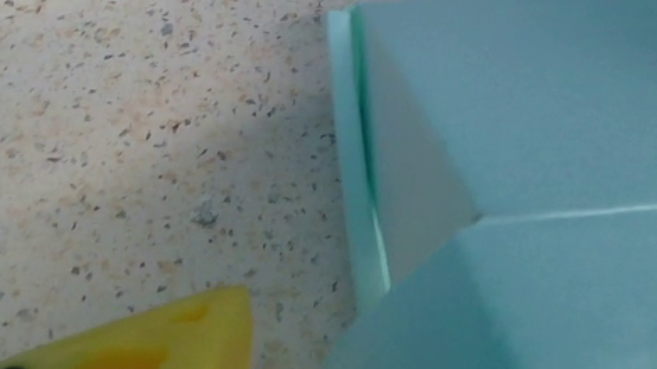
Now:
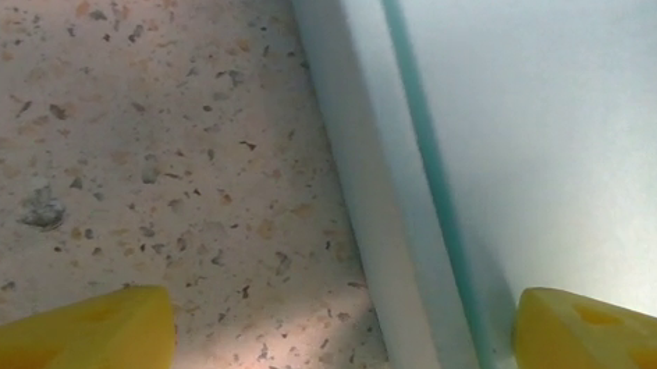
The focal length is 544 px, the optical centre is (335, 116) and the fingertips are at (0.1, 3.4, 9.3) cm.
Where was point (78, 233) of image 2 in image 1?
[224, 231]
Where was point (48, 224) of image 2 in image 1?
[206, 224]
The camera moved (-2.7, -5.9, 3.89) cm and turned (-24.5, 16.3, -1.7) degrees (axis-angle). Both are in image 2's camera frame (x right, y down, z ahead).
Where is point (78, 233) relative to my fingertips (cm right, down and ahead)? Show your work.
In image 1: (224, 231)
Lens distortion: small
Without the rotation = (224, 231) rotated by (24.5, -16.3, 1.7) degrees = (45, -14)
Parallax in y = -14 - 233 = -247 px
Pixels from centre = -14 - 116 = -130 px
Depth = (focal length * move down - pixels from centre * move ahead) / parallax = (544 * (-5.9) - (-130) * 3.89) / (-247) = (-3209.6 - (-505.7)) / (-247) = -2703.9 / (-247) = 10.9 cm
Right of the camera = (x - centre x) * depth / focal length = (78 - 335) * 10.9 / 544 = -5.1 cm
Down from the camera = (y - centre y) * depth / focal length = (233 - 116) * 10.9 / 544 = 2.3 cm
From the fingertips = (right, down, depth) - fingertips = (-5.1, 2.3, 10.9) - (0.1, 3.4, 9.3) = (-5.2, -1.1, 1.6) cm
Between the fingers? no
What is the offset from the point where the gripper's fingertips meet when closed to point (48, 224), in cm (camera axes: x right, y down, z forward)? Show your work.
In image 1: (206, 224)
Lens distortion: small
Without the rotation = (206, 224) rotated by (24.5, -16.3, 1.7) degrees = (21, -22)
Parallax in y = -22 - 224 = -246 px
Pixels from centre = -22 - 116 = -138 px
Depth = (focal length * move down - pixels from centre * move ahead) / parallax = (544 * (-5.9) - (-138) * 3.89) / (-246) = (-3209.6 - (-536.82)) / (-246) = -2672.78 / (-246) = 10.9 cm
Right of the camera = (x - centre x) * depth / focal length = (48 - 335) * 10.9 / 544 = -5.8 cm
Down from the camera = (y - centre y) * depth / focal length = (224 - 116) * 10.9 / 544 = 2.2 cm
From the fingertips = (right, down, depth) - fingertips = (-5.8, 2.2, 10.9) - (0.1, 3.4, 9.3) = (-5.9, -1.2, 1.6) cm
Between the fingers? no
